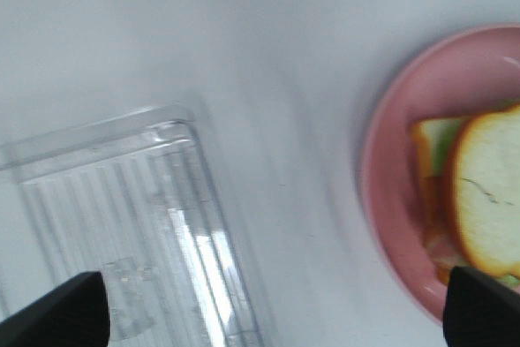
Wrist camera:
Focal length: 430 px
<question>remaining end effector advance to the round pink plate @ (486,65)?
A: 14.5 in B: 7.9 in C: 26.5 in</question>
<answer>B</answer>
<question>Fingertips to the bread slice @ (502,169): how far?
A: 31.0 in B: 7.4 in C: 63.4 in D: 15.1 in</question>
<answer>B</answer>
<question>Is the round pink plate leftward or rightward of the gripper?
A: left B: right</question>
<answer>B</answer>
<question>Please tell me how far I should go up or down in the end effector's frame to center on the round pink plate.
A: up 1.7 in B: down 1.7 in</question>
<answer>A</answer>
